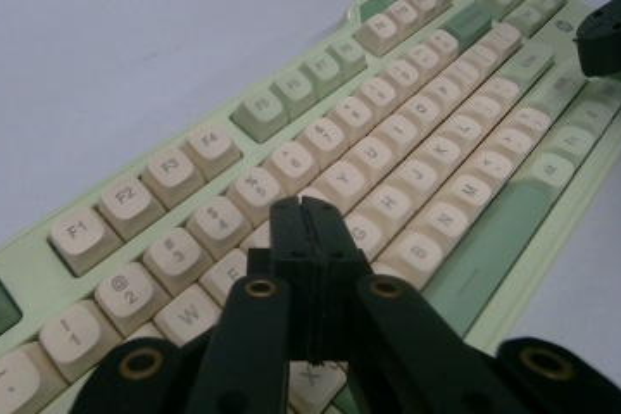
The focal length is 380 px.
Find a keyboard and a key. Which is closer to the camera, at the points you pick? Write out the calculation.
Keyboard: at (433, 123), depth ≈ 16.8 cm
Key: at (83, 238), depth ≈ 12.2 cm
Comparison: 12.2 < 16.8
Closer to the camera: key
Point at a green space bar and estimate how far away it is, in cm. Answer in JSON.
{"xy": [459, 288], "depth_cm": 12.5}
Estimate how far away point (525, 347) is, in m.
0.06
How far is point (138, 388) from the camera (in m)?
0.05
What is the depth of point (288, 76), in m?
0.17
